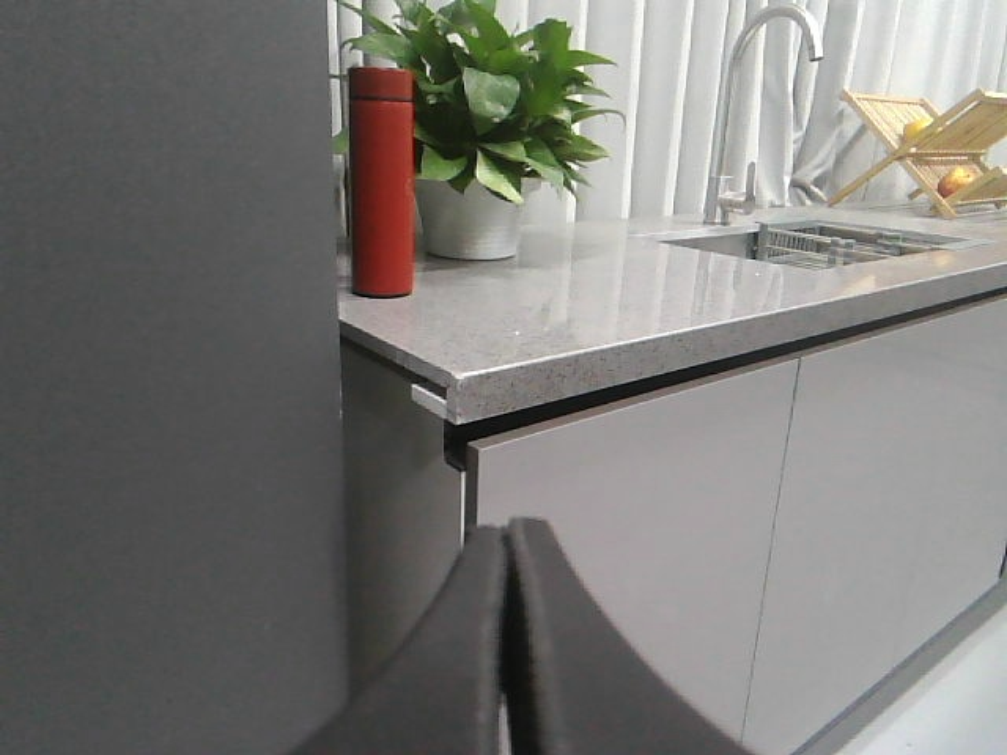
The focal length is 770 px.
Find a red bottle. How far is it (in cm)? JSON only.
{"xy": [383, 180], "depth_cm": 88.2}
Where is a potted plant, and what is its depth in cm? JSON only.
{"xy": [472, 117], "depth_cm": 111.4}
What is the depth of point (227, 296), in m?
0.536
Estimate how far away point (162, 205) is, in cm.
48.9
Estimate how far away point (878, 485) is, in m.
1.203
